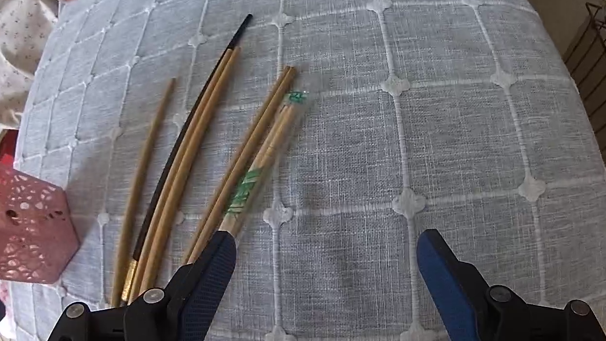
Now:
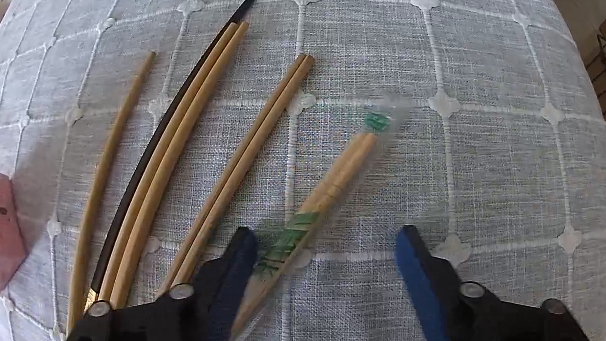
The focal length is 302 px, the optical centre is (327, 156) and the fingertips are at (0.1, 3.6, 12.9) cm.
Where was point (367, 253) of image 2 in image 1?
[336, 208]
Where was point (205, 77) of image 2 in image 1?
[211, 92]
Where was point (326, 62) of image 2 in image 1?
[300, 68]
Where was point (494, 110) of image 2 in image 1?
[443, 83]
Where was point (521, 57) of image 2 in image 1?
[470, 35]
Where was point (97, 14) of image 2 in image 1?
[125, 54]
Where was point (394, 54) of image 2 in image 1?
[352, 53]
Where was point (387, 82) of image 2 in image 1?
[347, 76]
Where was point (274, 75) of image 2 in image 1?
[262, 84]
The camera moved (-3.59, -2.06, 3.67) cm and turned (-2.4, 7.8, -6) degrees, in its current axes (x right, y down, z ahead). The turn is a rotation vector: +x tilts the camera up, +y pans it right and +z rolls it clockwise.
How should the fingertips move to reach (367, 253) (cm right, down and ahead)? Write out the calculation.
Match in image 1: (336, 208)
Lens distortion: small
With the camera's turn undone = (336, 208) rotated by (2.4, -7.8, 6) degrees = (290, 194)
Parallax in x = 290 - 367 = -77 px
Pixels from centre = 290 - 327 = -37 px
Depth = (focal length * move right - pixels from centre * move ahead) / parallax = (302 * (-3.59) - (-37) * 3.67) / (-77) = (-1084.18 - (-135.79)) / (-77) = -948.39 / (-77) = 12.3 cm
Right of the camera ≈ 1.7 cm
Down from the camera ≈ 4.2 cm
Offset = (right, down, depth) - fingertips = (1.7, 4.2, 12.3) - (0.1, 3.6, 12.9) = (1.6, 0.6, -0.6) cm
Between the fingers? yes
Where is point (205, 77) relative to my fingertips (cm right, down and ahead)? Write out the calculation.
Match in image 1: (211, 92)
Lens distortion: significant, but it mostly cancels in the depth
With the camera's turn undone = (211, 92) rotated by (2.4, -7.8, 6) degrees = (168, 59)
Parallax in x = 168 - 205 = -37 px
Pixels from centre = 168 - 327 = -159 px
Depth = (focal length * move right - pixels from centre * move ahead) / parallax = (302 * (-3.59) - (-159) * 3.67) / (-37) = (-1084.18 - (-583.53)) / (-37) = -500.65 / (-37) = 13.5 cm
Right of the camera ≈ -5.9 cm
Down from the camera ≈ -3.8 cm
Offset = (right, down, depth) - fingertips = (-5.9, -3.8, 13.5) - (0.1, 3.6, 12.9) = (-6.0, -7.4, 0.6) cm
Between the fingers? no
